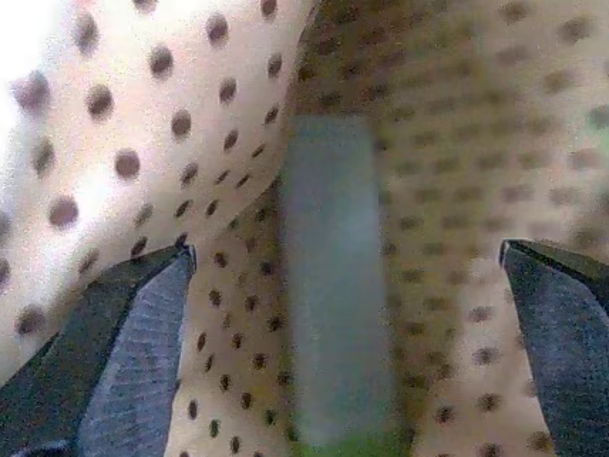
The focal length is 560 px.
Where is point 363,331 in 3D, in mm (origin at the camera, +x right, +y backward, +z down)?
(15, -143, 26)

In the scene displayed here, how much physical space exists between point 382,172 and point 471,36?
4.4 centimetres

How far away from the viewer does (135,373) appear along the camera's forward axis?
0.072m

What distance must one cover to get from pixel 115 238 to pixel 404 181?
0.090 metres

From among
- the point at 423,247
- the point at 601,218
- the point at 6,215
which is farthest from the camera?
the point at 423,247

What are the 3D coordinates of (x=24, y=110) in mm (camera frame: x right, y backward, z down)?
(-31, -64, -13)

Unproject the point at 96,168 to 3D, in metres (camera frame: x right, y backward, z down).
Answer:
(-0.028, -0.078, -0.008)

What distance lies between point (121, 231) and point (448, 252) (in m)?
0.091

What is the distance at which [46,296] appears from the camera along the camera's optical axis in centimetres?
7.7

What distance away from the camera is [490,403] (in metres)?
0.128

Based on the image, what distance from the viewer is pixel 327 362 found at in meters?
0.143

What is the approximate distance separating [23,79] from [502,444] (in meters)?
0.111

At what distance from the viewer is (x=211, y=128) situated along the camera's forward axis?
9.6 cm

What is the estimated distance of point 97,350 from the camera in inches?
2.60

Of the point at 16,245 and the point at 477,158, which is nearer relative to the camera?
the point at 16,245

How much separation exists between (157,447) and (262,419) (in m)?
0.073

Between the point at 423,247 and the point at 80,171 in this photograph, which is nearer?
the point at 80,171

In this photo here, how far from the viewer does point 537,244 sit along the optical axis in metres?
0.097

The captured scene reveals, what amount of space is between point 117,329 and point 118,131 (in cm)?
2.7

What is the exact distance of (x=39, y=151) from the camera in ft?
0.221

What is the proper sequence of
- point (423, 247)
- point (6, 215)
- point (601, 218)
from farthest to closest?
point (423, 247), point (601, 218), point (6, 215)

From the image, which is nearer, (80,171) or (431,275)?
(80,171)

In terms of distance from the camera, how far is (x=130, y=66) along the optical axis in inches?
2.97
